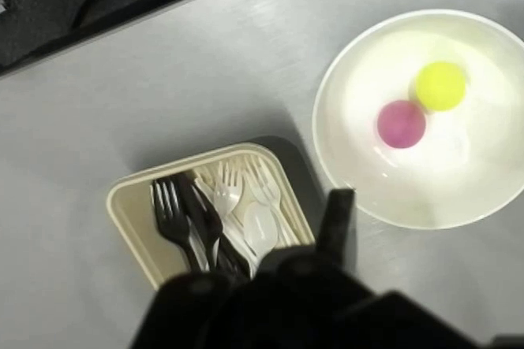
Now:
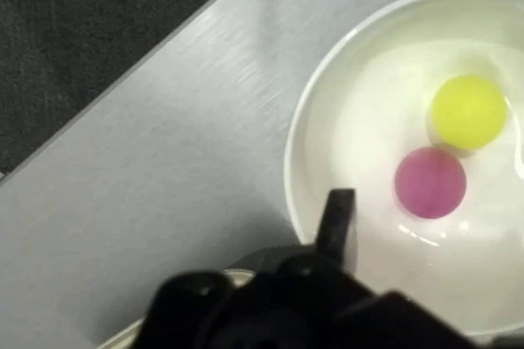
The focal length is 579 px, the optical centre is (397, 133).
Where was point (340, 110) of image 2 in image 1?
[358, 60]
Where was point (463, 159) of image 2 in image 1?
[427, 115]
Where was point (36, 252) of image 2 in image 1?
[107, 93]
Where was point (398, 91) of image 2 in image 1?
[399, 58]
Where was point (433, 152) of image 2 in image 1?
[409, 105]
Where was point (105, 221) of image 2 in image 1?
[164, 85]
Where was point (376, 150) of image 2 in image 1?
[372, 92]
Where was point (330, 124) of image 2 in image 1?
[349, 68]
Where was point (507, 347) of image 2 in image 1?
on the gripper
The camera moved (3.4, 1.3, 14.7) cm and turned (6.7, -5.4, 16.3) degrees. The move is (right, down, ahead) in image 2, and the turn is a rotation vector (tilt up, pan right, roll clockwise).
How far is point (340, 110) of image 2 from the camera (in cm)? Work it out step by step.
Match in image 1: (358, 60)
Lens distortion: small
Corrected for the turn = (358, 60) rotated by (-6.7, 5.4, -16.3) degrees = (403, 133)
Parallax in x = 403 - 340 = 63 px
Pixels from centre = 403 - 397 = 6 px
Depth = (focal length * move right - pixels from centre * move ahead) / parallax = (579 * 3.4 - 6 * 14.7) / 63 = (1968.6 - 88.2) / 63 = 1880.4 / 63 = 29.8 cm
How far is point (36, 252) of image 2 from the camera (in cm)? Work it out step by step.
Match in image 1: (107, 93)
Lens distortion: small
Corrected for the turn = (107, 93) rotated by (-6.7, 5.4, -16.3) degrees = (180, 233)
Parallax in x = 180 - 36 = 144 px
Pixels from centre = 180 - 397 = -217 px
Depth = (focal length * move right - pixels from centre * move ahead) / parallax = (579 * 3.4 - (-217) * 14.7) / 144 = (1968.6 - (-3189.9)) / 144 = 5158.5 / 144 = 35.8 cm
